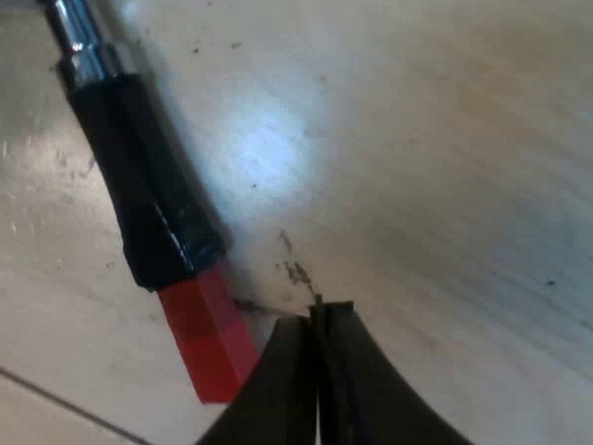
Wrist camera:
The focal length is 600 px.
(1) Please report the distance between the lens and point [534, 259]. I need it in cm.
Solution: 21.8cm
(2) Say the depth of point [161, 196]. I need it in cm.
Solution: 20.5cm
(3) Distance of point [375, 52] from the lens? I need it in cm.
Solution: 21.4cm
(4) Kindly provide the distance between point [115, 108] and point [85, 216]. I need it in cm.
Solution: 4.8cm
